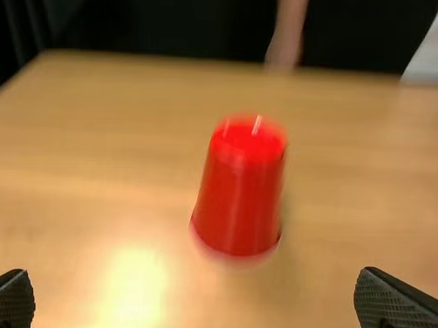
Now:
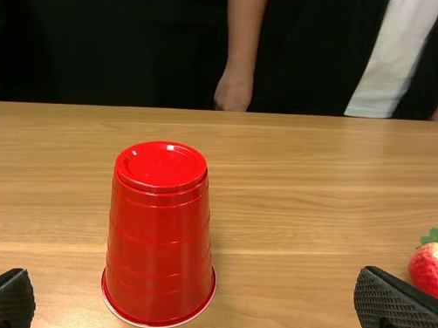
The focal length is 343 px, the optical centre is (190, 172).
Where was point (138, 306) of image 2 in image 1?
[219, 245]
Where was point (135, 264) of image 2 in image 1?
[221, 215]
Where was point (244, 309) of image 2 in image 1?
[304, 257]
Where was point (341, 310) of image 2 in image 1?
[388, 268]
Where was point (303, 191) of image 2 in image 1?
[370, 158]
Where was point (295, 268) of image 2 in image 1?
[352, 228]
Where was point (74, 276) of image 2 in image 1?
[168, 216]
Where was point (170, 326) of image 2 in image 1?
[243, 263]
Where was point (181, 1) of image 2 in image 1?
out of view
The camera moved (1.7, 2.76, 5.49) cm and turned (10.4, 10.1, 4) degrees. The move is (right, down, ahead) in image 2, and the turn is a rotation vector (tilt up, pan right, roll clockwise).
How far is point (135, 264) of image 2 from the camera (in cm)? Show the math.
In image 1: (221, 215)
Lens distortion: small
With the camera's turn undone = (221, 215) rotated by (-10.4, -10.1, -4) degrees = (166, 280)
Parallax in x = 166 − 135 = 31 px
Pixels from centre = 166 − 190 = -24 px
Depth = (focal length × move right − pixels from centre × move ahead) ÷ parallax = (343 × 1.7 − (-24) × 5.49) ÷ 31 = (583.1 − (-131.76)) ÷ 31 = 714.86 ÷ 31 = 23.1 cm
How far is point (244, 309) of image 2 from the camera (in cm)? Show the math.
In image 1: (304, 257)
Lens distortion: small
With the camera's turn undone = (304, 257) rotated by (-10.4, -10.1, -4) degrees = (252, 315)
Parallax in x = 252 − 244 = 8 px, too small to triangulate
Estimated depth ≈ 26.8 cm
